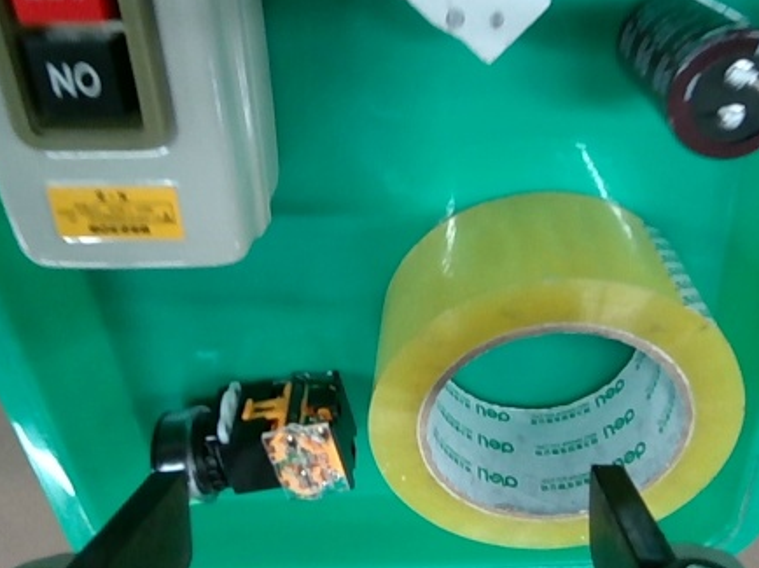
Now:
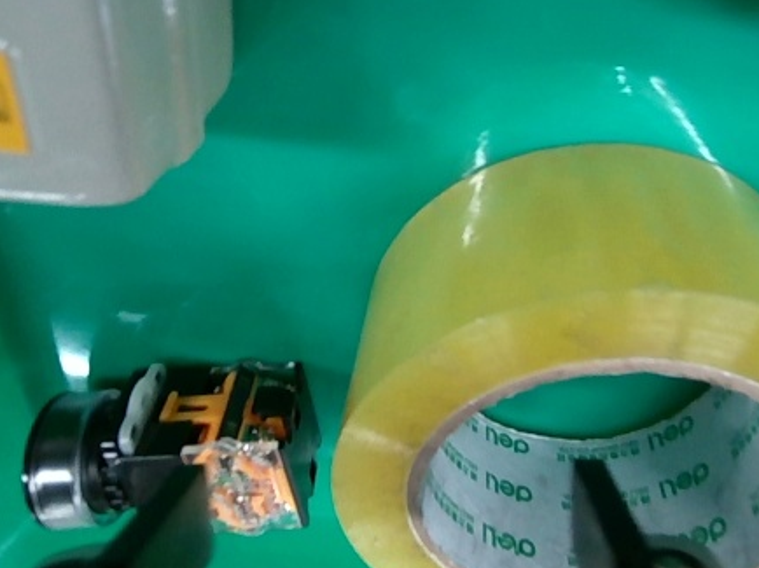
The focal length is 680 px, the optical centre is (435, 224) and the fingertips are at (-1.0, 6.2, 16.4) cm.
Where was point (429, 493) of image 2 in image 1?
[436, 442]
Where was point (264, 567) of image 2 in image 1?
[323, 534]
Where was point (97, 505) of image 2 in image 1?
[203, 487]
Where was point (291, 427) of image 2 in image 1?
[335, 414]
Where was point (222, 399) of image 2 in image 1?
[284, 400]
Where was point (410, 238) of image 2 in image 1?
[405, 268]
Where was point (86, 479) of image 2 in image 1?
[196, 468]
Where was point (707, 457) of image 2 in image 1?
[633, 404]
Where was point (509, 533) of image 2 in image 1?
[498, 473]
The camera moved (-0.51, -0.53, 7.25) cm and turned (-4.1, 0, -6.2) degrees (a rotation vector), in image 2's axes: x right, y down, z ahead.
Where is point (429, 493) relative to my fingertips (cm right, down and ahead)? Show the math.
Same point in image 1: (436, 442)
Lens distortion: small
With the camera's turn undone = (436, 442) rotated by (4.1, 0, 6.2) degrees = (415, 388)
Shift in y = 388 - 493 = -105 px
Pixels from centre = 388 - 224 = 164 px
Depth = (focal length * move down - pixels from centre * move ahead) / shift = (680 * (-0.53) - 164 * 7.25) / (-105) = (-360.4 - 1189) / (-105) = -1549.4 / (-105) = 14.8 cm
Right of the camera = (x - centre x) * depth / focal length = (429 - 435) * 14.8 / 680 = -0.1 cm
Down from the camera = (y - centre y) * depth / focal length = (493 - 224) * 14.8 / 680 = 5.9 cm
Offset = (right, down, depth) - fingertips = (-0.1, 5.9, 14.8) - (-1.0, 6.2, 16.4) = (0.9, -0.3, -1.6) cm
Would closing now pinch that exact spot? yes
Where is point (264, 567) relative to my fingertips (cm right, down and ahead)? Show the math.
Same point in image 1: (323, 534)
Lens distortion: small
With the camera's turn undone = (323, 534) rotated by (4.1, 0, 6.2) degrees = (297, 464)
Shift in y = 464 - 567 = -103 px
Pixels from centre = 464 - 224 = 240 px
Depth = (focal length * move down - pixels from centre * move ahead) / shift = (680 * (-0.53) - 240 * 7.25) / (-103) = (-360.4 - 1740) / (-103) = -2100.4 / (-103) = 20.4 cm
Right of the camera = (x - centre x) * depth / focal length = (264 - 435) * 20.4 / 680 = -5.1 cm
Down from the camera = (y - centre y) * depth / focal length = (567 - 224) * 20.4 / 680 = 10.3 cm
Offset = (right, down, depth) - fingertips = (-5.1, 10.3, 20.4) - (-1.0, 6.2, 16.4) = (-4.1, 4.1, 4.0) cm
Would closing now pinch that exact spot? no
